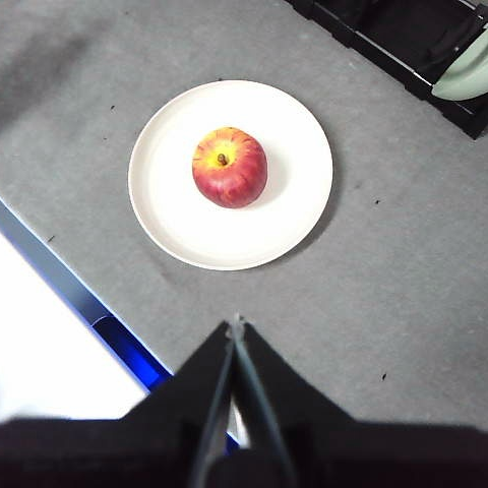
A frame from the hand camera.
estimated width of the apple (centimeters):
6.8
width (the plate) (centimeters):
20.2
